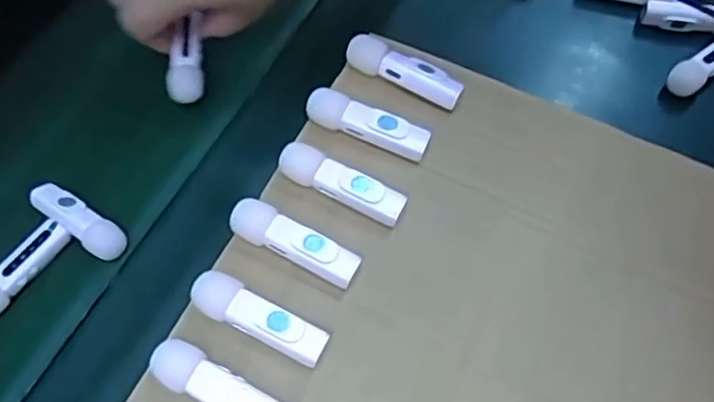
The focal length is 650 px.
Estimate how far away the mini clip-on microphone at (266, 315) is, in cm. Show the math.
Edge pixels: (193, 283), (323, 349)
Real span parallel to the image plane ≈ 6.5 cm
Span in pixels = √((323 − 193)² + (349 − 283)²) = 146 px
Distance from the camera = focal length × real span ÷ span in pixels = 650 × 6.5 ÷ 146 = 28.9 cm
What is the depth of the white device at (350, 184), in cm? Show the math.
Edge pixels: (280, 153), (401, 213)
Real span parallel to the image plane ≈ 6.6 cm
Span in pixels = √((401 − 280)² + (213 − 153)²) = 135 px
Distance from the camera = focal length × real span ÷ span in pixels = 650 × 6.6 ÷ 135 = 31.8 cm
